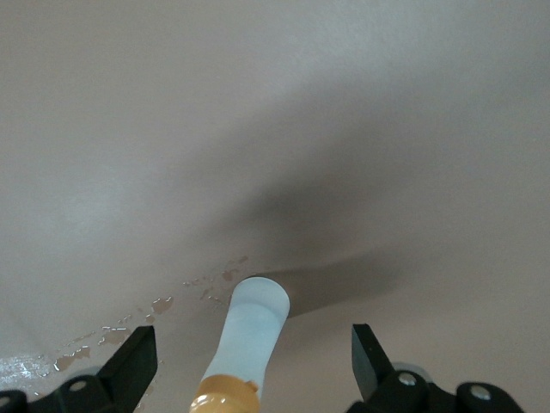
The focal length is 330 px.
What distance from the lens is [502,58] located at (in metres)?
0.28

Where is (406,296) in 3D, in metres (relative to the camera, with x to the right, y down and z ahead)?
(0.147, 0.101, 0.377)

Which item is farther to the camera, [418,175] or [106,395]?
[418,175]

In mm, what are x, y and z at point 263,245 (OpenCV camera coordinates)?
(-16, 43, 383)

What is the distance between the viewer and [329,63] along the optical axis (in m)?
0.31

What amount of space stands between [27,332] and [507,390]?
662 millimetres

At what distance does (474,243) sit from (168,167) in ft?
1.10

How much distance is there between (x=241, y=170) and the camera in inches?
14.00

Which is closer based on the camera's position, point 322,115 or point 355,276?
point 322,115

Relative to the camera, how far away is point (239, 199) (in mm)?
368

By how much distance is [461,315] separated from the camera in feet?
1.23

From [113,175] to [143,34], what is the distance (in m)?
0.15

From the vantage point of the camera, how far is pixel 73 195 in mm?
399

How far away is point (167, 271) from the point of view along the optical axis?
41.6 centimetres

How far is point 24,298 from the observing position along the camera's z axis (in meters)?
0.47

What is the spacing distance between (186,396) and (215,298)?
0.19 m

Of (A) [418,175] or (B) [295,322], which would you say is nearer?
(A) [418,175]
